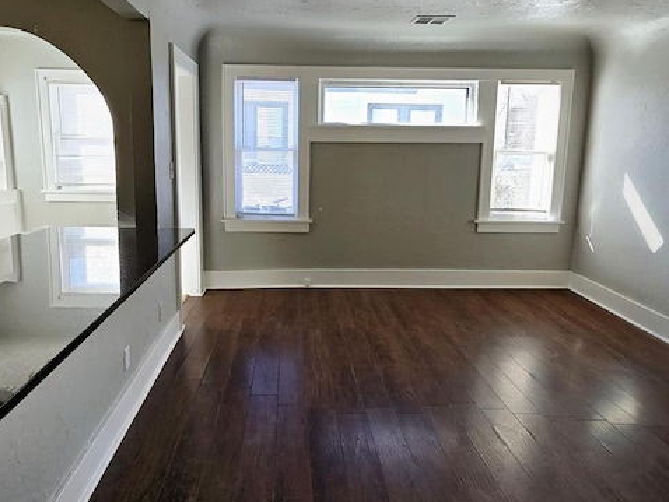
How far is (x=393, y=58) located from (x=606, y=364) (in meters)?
3.05

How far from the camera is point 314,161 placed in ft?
14.3

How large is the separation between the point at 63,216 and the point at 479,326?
4610 millimetres

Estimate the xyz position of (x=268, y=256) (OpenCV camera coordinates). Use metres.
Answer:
(-0.67, 0.05, 4.53)

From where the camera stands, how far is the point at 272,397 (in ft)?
8.59

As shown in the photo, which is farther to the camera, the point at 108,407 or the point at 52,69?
the point at 52,69

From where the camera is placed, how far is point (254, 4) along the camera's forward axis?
3119mm

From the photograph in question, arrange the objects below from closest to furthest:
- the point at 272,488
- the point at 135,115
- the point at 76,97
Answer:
the point at 272,488
the point at 135,115
the point at 76,97

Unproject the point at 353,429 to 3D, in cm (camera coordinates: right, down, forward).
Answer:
(9, 90, 236)

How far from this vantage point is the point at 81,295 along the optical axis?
5.17ft

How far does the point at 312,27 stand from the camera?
3710mm

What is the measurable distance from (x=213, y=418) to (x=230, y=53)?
319 centimetres

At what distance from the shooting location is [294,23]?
3.59 metres

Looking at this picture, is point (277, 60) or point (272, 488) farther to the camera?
point (277, 60)

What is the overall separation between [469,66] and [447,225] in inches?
61.1

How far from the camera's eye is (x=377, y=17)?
3.47 meters

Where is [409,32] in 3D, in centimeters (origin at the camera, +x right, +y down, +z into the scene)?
(67, -196, 397)

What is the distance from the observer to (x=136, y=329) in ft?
8.22

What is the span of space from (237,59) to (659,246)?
12.7 feet

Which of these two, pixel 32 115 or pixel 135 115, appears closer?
pixel 135 115

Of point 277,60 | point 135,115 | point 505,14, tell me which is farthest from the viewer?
point 277,60

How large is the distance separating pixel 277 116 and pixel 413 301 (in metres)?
2.18

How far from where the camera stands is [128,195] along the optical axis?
108 inches
